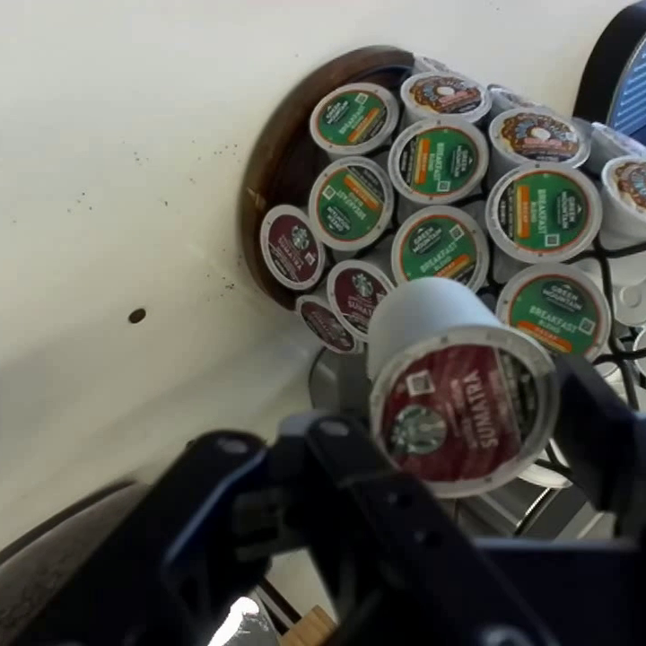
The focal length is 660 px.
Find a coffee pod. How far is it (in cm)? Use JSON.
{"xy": [466, 397], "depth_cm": 16.4}
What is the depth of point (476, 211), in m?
0.317
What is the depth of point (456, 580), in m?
0.078
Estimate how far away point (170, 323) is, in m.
0.422
